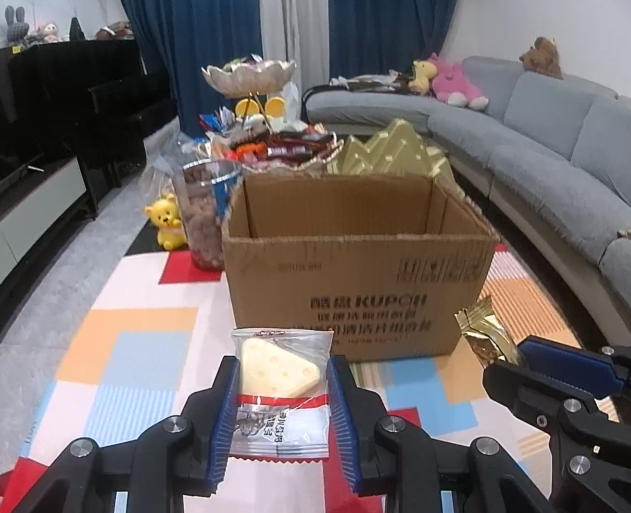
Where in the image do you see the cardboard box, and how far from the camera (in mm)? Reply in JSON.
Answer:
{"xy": [360, 289], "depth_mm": 262}

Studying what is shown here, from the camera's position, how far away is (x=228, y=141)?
0.659 meters

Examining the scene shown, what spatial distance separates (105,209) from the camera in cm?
161.5

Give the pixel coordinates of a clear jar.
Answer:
(206,211)

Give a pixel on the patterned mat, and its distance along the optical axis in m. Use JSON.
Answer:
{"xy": [131, 362], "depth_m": 0.313}

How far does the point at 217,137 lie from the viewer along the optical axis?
645 millimetres

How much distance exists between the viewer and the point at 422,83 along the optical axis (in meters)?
2.191

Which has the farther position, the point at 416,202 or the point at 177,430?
the point at 416,202

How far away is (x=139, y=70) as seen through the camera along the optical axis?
2143 millimetres

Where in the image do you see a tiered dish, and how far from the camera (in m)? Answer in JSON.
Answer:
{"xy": [249, 76], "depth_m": 0.528}

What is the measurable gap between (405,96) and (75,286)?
7.232 feet

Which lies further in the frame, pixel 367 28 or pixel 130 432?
pixel 367 28

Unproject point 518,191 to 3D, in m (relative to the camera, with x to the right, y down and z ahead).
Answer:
(0.786, -0.264, 1.041)

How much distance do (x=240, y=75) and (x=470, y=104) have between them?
6.689ft

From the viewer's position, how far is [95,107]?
47.90 inches

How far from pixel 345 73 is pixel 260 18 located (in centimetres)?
84.5

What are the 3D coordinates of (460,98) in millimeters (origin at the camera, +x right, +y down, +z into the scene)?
(1050, -1132, 1920)

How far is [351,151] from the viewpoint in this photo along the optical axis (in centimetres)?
44.9

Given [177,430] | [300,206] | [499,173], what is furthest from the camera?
[499,173]

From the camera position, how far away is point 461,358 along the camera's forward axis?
0.329 meters

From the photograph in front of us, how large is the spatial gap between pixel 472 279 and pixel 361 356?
0.445 feet
